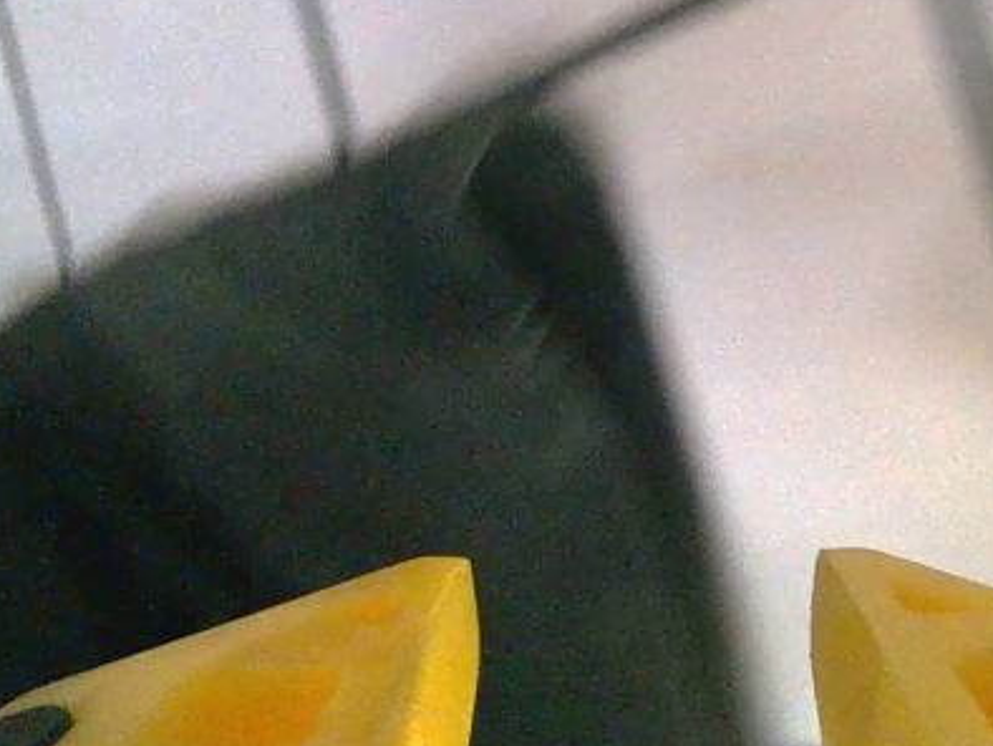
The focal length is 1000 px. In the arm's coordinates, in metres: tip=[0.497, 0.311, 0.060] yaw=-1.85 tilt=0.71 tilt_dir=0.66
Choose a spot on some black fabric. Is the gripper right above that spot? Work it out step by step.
Black fabric: at (389, 364)
Where the gripper would land: (824, 488)
Gap right in the picture: about -0.075 m
Gap up in the picture: about 0.010 m
Picture right, in the arm's axes = (cos(yaw), sin(yaw)) = (cos(-1.85), sin(-1.85)) = (-0.276, -0.961)
Picture up, in the arm's axes = (-sin(yaw), cos(yaw)) = (0.961, -0.276)
Move = gap right * picture right + gap up * picture up = -0.075 * (-0.276, -0.961) + 0.010 * (0.961, -0.276) = (0.030, 0.069) m
New position = tip + move = (0.497, 0.311) + (0.030, 0.069) = (0.527, 0.380) m
Length of the move = sqrt(0.030^2 + 0.069^2) = 0.075 m
Lined up (within 0.02 m)? 0.075 >= 0.02, so no
